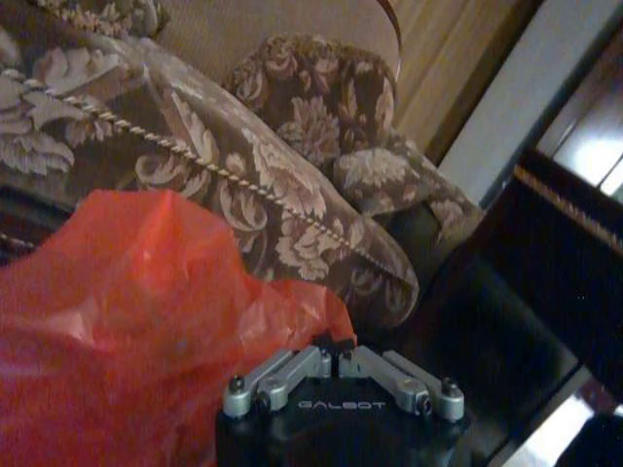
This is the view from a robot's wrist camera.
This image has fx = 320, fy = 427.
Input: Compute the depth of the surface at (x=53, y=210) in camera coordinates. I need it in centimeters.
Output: 64.7 centimeters
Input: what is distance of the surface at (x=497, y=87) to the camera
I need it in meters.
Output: 2.665 meters
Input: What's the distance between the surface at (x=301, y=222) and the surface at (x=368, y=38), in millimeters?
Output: 1264 millimeters
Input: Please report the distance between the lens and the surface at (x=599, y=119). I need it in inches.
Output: 85.7 inches
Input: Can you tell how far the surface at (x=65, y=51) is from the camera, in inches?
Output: 20.6 inches
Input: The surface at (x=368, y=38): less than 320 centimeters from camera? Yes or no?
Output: yes
